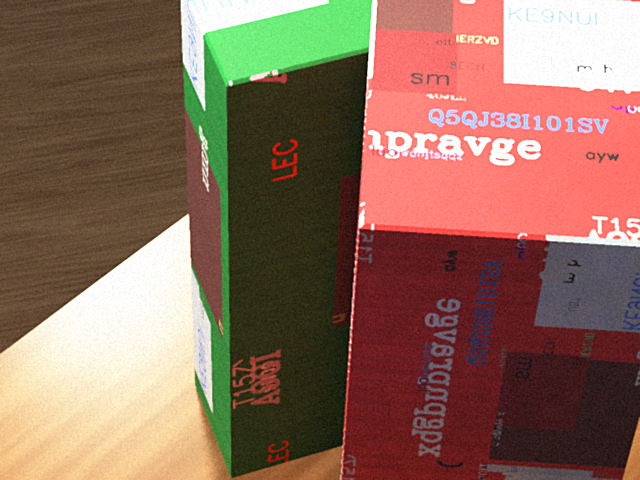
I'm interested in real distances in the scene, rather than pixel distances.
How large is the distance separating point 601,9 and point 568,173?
5.0cm

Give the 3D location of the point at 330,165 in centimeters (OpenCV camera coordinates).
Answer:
(0.3, -1.9, 51.8)

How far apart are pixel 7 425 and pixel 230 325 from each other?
0.11m

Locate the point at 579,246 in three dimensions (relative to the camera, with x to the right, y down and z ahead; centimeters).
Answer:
(5.3, 0.1, 41.7)

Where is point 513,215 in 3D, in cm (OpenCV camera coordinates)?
(4.0, -0.5, 41.9)

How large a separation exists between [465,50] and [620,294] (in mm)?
64

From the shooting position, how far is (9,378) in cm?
64.0

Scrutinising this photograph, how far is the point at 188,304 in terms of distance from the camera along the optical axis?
0.66 m

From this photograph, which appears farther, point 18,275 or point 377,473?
point 18,275

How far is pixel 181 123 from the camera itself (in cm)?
236.2

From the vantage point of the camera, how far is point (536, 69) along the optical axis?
0.44m

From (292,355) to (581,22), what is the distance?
0.536 feet

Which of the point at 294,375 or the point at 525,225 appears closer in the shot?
the point at 525,225

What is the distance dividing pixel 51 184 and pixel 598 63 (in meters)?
1.89

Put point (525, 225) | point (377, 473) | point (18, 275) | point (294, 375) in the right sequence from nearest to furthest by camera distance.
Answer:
point (525, 225), point (377, 473), point (294, 375), point (18, 275)

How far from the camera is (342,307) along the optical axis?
0.57m

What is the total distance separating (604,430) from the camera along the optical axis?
0.47 m

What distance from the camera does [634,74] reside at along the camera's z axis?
1.457 feet

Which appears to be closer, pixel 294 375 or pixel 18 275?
pixel 294 375

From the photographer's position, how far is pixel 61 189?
2296 millimetres

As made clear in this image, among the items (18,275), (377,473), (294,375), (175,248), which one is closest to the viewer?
(377,473)

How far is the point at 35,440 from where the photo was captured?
24.65 inches

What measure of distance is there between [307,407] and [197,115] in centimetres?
11.7
